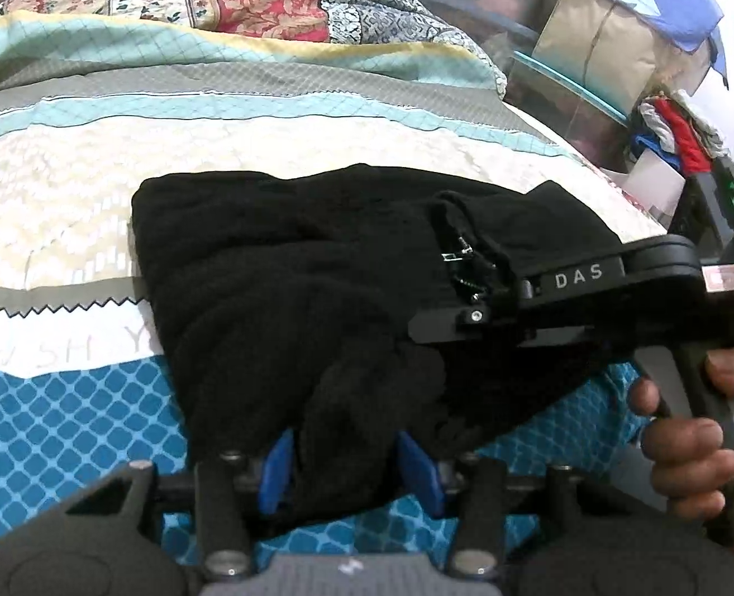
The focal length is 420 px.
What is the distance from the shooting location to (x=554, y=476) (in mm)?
86

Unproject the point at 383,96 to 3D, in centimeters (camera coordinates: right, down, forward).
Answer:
(2.9, -32.8, 62.2)

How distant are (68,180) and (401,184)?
0.875 feet

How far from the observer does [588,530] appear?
58 mm

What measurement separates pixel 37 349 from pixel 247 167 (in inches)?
9.66

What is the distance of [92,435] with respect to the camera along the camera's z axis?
0.141 metres

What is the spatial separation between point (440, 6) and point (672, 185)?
0.954 metres

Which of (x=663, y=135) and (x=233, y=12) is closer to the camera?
(x=233, y=12)

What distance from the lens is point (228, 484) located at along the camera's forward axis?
82 mm

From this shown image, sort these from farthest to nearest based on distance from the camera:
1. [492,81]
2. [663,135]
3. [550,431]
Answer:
[492,81]
[663,135]
[550,431]

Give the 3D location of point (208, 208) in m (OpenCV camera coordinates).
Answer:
(-0.087, -0.051, 0.216)

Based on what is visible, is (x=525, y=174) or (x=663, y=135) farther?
(x=663, y=135)

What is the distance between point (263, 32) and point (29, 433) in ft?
2.325

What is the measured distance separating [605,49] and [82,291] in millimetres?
1115

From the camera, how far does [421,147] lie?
1.571 feet

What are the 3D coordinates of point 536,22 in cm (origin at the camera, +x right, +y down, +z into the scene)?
(50.8, -84.0, 97.7)

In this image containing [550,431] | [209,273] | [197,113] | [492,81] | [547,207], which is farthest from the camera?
[492,81]

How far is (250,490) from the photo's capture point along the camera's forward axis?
0.089m

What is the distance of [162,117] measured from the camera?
39.2 cm

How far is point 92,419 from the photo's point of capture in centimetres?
14.8

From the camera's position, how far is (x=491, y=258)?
0.286m

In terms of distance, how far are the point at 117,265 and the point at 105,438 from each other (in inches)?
4.52

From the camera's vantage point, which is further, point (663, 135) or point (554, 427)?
point (663, 135)
